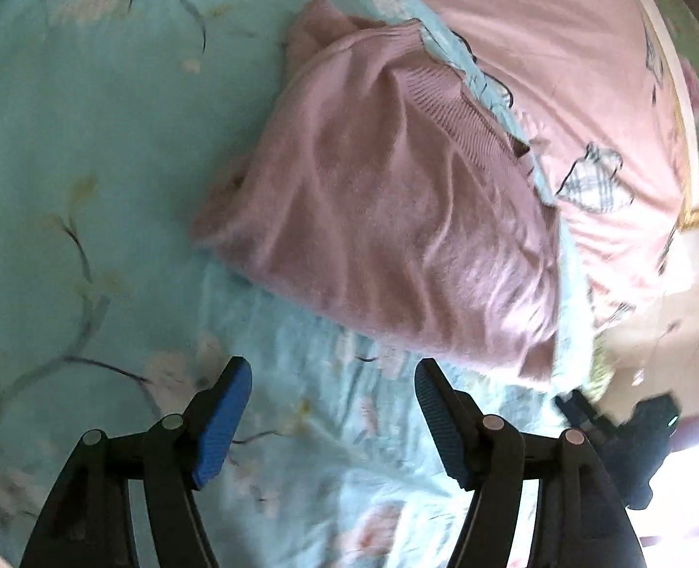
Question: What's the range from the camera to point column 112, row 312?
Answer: The depth is 0.103 meters.

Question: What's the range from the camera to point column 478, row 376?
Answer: The depth is 0.262 meters.

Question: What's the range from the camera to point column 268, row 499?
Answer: The depth is 0.130 meters.

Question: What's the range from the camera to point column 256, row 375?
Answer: The depth is 0.142 meters.

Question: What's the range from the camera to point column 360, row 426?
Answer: The depth is 0.171 meters.

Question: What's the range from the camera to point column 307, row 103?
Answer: The depth is 0.154 meters.

